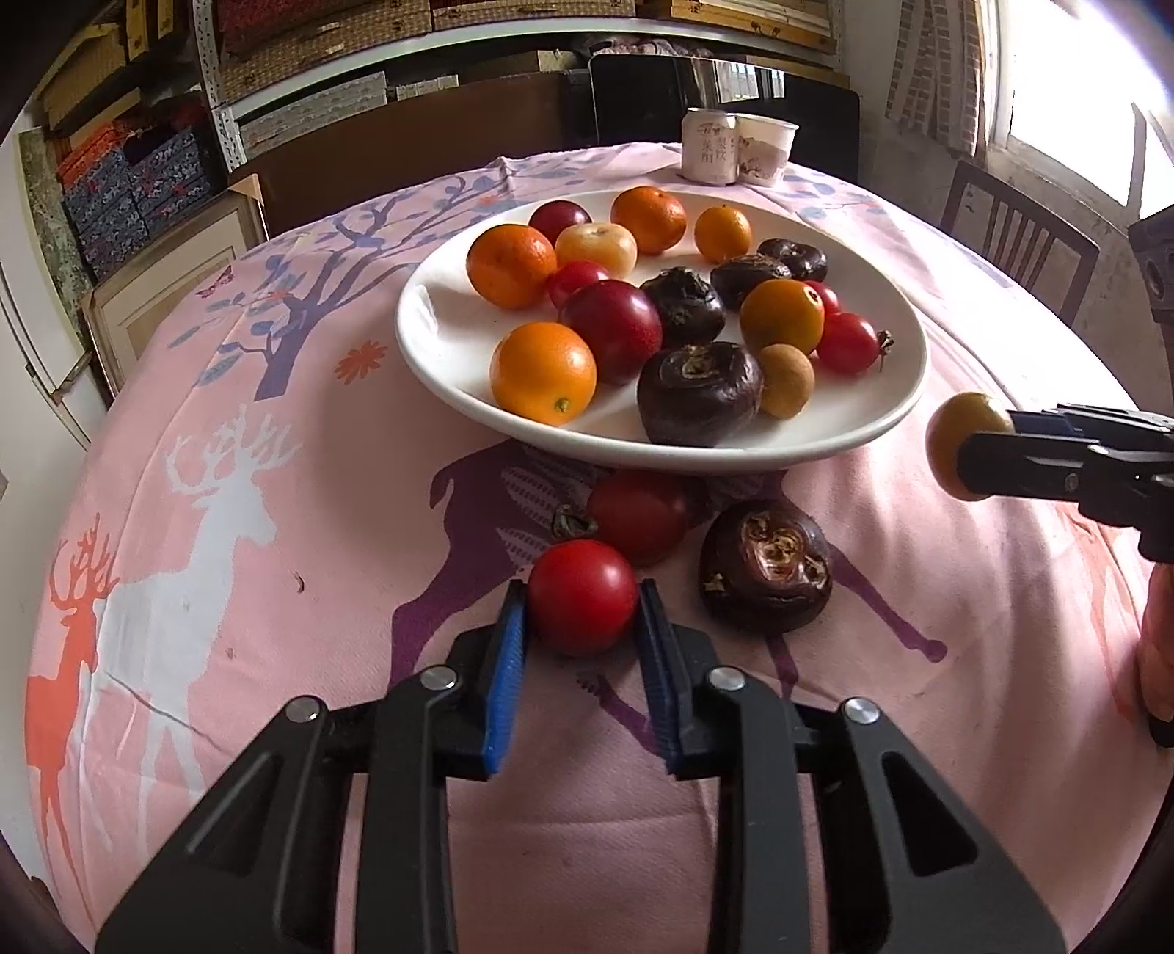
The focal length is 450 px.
1. Would the paper cup need a longer hook than the yellow-orange fruit @ (955, 436) to pull it in to the camera?
Yes
2. Suppose the paper cup gets carried past the red tomato @ (582, 596) to its far side. Would it go left or right across the image?
Left
3. Reading the objects left to right like words in a sentence, does the red tomato @ (582, 596) come after or before the yellow-orange fruit @ (955, 436)?
Before
